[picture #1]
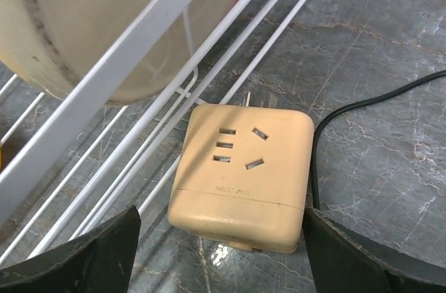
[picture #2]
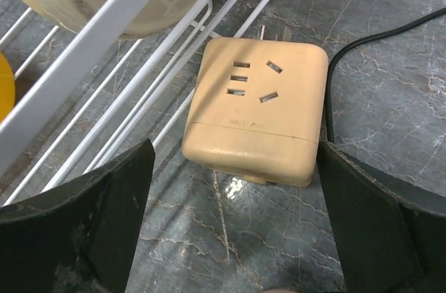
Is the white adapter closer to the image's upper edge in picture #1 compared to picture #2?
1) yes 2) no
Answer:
2)
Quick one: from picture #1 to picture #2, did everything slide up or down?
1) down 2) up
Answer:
2)
